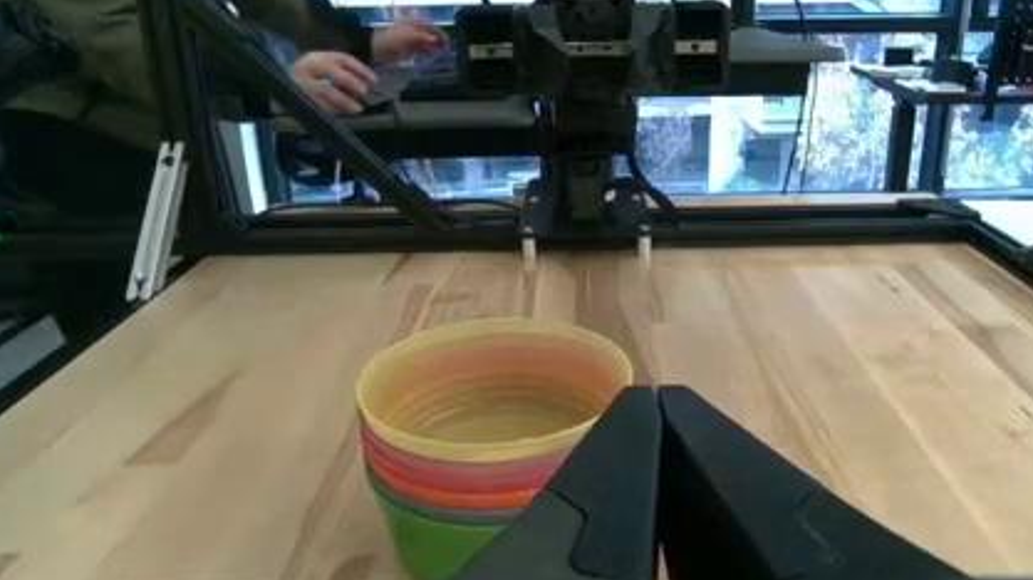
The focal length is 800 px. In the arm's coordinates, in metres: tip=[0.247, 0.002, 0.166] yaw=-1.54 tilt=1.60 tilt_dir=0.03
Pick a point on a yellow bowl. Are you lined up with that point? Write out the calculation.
Yellow bowl: pixel (486, 392)
Where the gripper would land if lowered vertically: below the picture
Offset right in the picture ≈ -0.059 m
Offset up in the picture ≈ 0.244 m
Picture right, in the arm's axes = (cos(yaw), sin(yaw)) = (cos(-1.54), sin(-1.54)) = (0.031, -1.000)
Picture up, in the arm's axes = (-sin(yaw), cos(yaw)) = (1.000, 0.031)
Move = offset right × picture right + offset up × picture up = -0.059 × (0.031, -1.000) + 0.244 × (1.000, 0.031) = (0.242, 0.067) m
Goal = tip + move = (0.247, 0.002) + (0.242, 0.067) = (0.489, 0.069) m
Length of the move = √(0.242² + 0.067²) = 0.251 m
Lined up (within 0.02 m)? 0.251 ≥ 0.02, so no
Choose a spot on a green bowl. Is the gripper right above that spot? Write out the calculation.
Green bowl: pixel (437, 549)
Where the gripper would land if lowered vertically: below the picture
Offset right in the picture ≈ -0.069 m
Offset up in the picture ≈ 0.165 m
Picture right, in the arm's axes = (cos(yaw), sin(yaw)) = (cos(-1.54), sin(-1.54)) = (0.031, -1.000)
Picture up, in the arm's axes = (-sin(yaw), cos(yaw)) = (1.000, 0.031)
Move = offset right × picture right + offset up × picture up = -0.069 × (0.031, -1.000) + 0.165 × (1.000, 0.031) = (0.163, 0.074) m
Goal = tip + move = (0.247, 0.002) + (0.163, 0.074) = (0.410, 0.076) m
Length of the move = √(0.163² + 0.074²) = 0.179 m
Lined up (within 0.02 m)? 0.179 ≥ 0.02, so no
